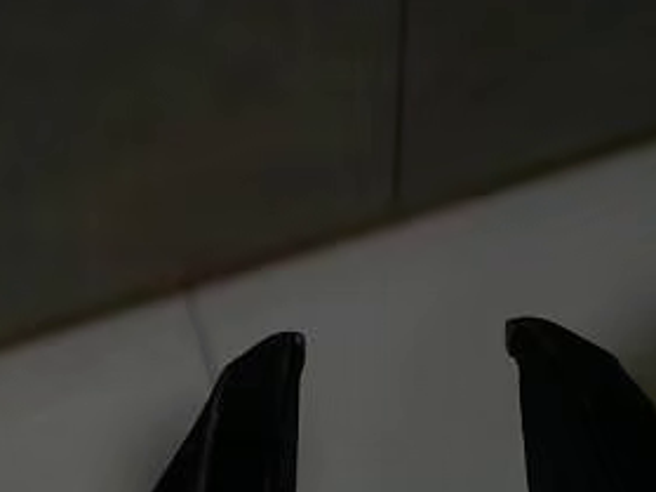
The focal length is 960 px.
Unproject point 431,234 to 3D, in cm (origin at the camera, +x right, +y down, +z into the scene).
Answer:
(9.3, -1.2, 85.6)

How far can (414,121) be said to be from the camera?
68.7 cm

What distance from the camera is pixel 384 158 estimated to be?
727mm

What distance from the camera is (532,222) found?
866 millimetres

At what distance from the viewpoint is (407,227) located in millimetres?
861

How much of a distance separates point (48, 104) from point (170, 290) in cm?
33.1

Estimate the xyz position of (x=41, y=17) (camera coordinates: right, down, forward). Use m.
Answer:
(-0.143, -0.114, 0.471)

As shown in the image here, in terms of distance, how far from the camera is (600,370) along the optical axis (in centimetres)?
9.3

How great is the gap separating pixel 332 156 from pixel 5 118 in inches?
9.65

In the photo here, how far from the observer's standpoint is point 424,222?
33.94 inches

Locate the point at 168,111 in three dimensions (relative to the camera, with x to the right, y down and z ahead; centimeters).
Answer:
(-9.7, -8.3, 57.9)

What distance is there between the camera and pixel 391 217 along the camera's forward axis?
0.847m

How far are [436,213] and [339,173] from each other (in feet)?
0.557

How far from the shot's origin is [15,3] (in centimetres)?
45.5

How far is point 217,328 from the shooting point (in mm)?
836
